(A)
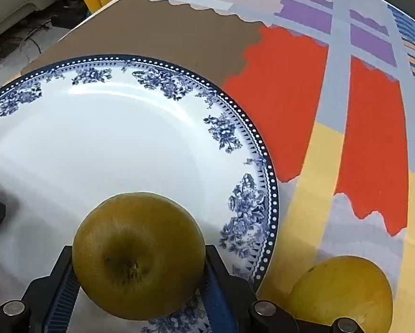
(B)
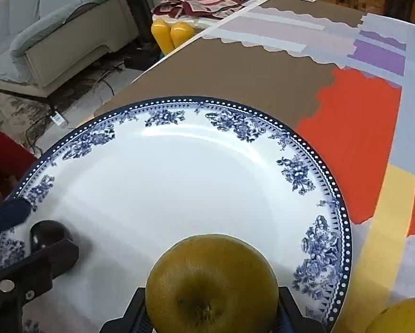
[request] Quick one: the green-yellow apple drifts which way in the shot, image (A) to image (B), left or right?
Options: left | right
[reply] right
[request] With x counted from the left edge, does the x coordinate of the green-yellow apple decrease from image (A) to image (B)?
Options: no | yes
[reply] no
